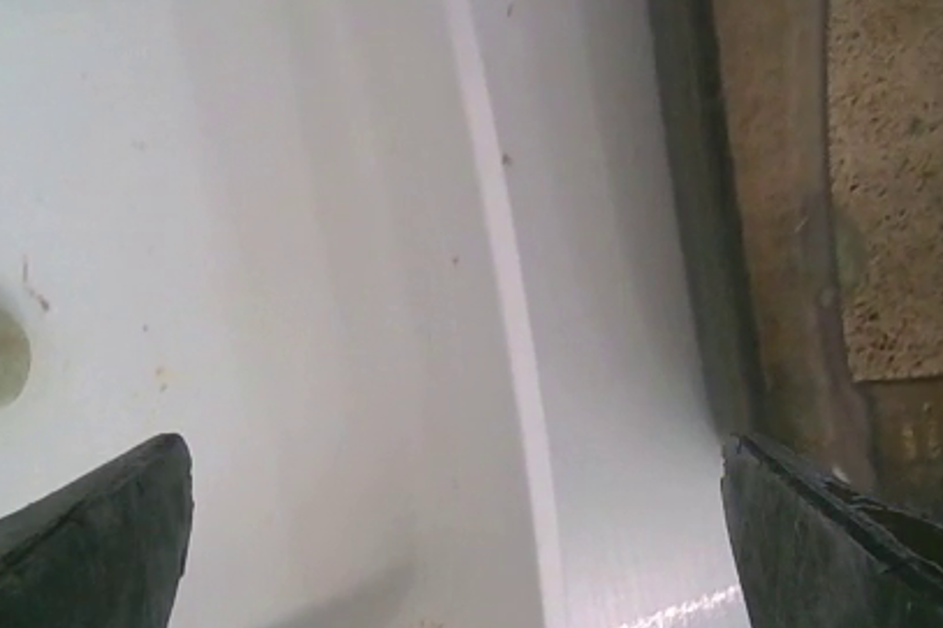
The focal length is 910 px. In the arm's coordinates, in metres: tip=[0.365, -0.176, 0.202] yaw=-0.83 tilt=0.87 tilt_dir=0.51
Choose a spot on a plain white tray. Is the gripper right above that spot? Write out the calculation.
Plain white tray: at (114, 63)
Spot straight below the gripper: (326, 377)
Error right in the picture: about -0.070 m
Error up in the picture: about 0.107 m
Picture right, in the arm's axes = (cos(yaw), sin(yaw)) = (cos(-0.83), sin(-0.83)) = (0.675, -0.738)
Picture up, in the arm's axes = (-sin(yaw), cos(yaw)) = (0.738, 0.675)
Move = error right * picture right + error up * picture up = -0.070 * (0.675, -0.738) + 0.107 * (0.738, 0.675) = (0.032, 0.124) m
New position = tip + move = (0.365, -0.176) + (0.032, 0.124) = (0.397, -0.052) m
Length of the move = sqrt(0.032^2 + 0.124^2) = 0.128 m
Lined up (within 0.02 m)? 0.128 >= 0.02, so no
